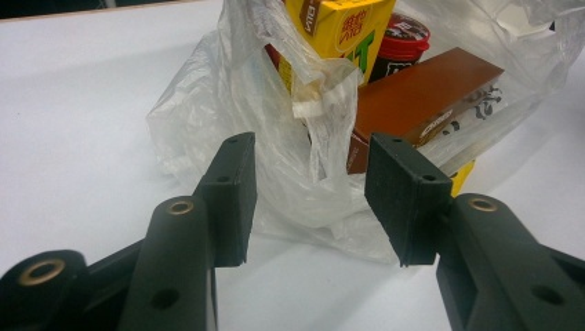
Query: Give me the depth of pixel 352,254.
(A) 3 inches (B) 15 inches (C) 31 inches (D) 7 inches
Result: (D) 7 inches
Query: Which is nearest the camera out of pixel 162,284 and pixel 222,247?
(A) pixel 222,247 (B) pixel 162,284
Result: (B) pixel 162,284
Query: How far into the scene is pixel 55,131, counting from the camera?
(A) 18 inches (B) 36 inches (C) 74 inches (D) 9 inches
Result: (D) 9 inches
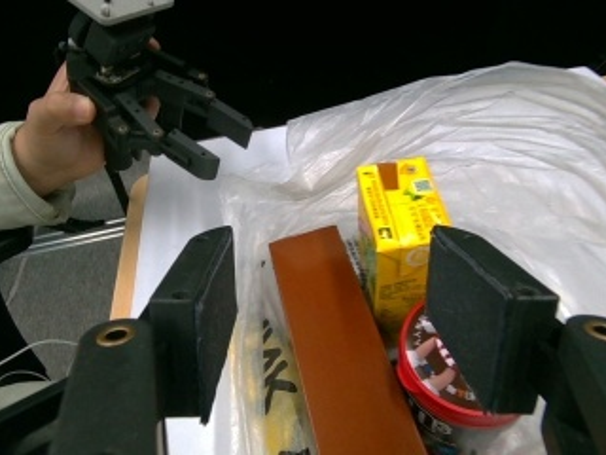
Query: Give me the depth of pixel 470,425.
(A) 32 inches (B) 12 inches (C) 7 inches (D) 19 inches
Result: (C) 7 inches
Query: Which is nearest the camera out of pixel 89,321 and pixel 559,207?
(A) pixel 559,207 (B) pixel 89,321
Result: (A) pixel 559,207
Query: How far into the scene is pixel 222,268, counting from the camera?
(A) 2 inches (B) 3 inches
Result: (B) 3 inches
